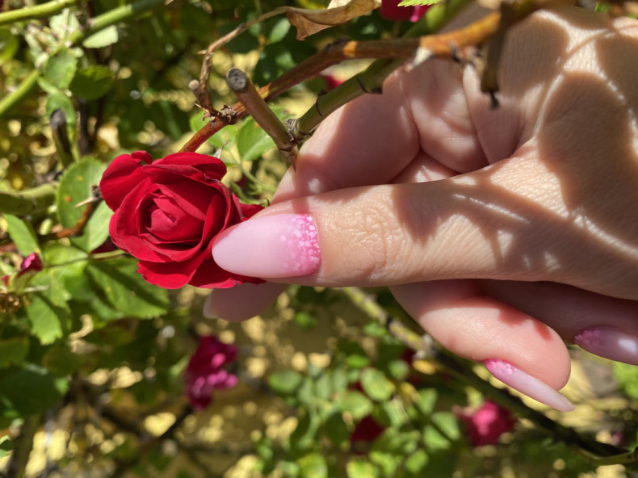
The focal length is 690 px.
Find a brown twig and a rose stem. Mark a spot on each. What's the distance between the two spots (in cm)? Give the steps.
Brown twig: at (370, 50), depth ≈ 14.7 cm
Rose stem: at (260, 111), depth ≈ 16.7 cm
Difference across the image ≈ 2.7 cm
Depth difference = 16.7 - 14.7 = 2.0 cm
Straight-line distance = √(difference across the image² + depth difference²) = √(2.7² + 2.0²) = 3.4 cm
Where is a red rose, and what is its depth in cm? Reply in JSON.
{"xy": [172, 215], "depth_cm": 18.8}
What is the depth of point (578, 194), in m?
0.193
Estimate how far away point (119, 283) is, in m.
0.236
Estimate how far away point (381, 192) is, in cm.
20.6
